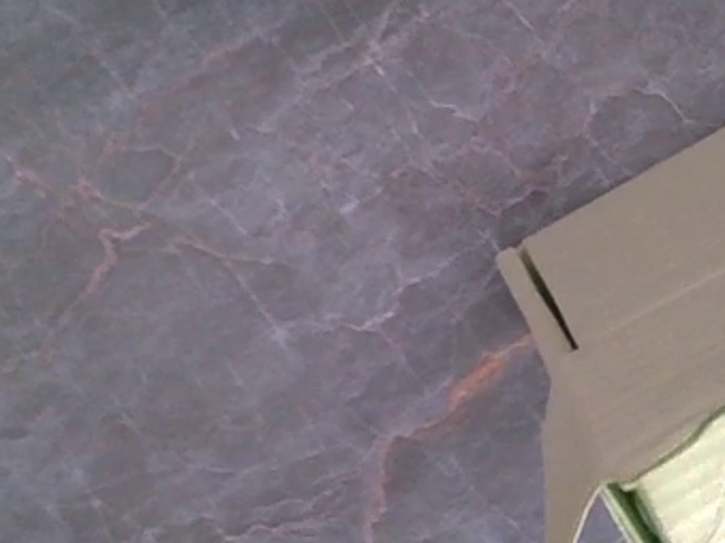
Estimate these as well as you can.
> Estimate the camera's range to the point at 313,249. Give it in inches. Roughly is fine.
It's 9 inches away.
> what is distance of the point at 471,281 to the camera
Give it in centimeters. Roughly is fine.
It's roughly 23 centimeters from the lens.
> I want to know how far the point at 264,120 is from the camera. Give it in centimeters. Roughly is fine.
Depth: 23 centimeters.
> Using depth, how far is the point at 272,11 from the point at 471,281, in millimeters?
About 88 millimeters, straight-line.
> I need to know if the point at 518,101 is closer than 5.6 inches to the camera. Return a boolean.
False
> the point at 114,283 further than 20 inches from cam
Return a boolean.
False
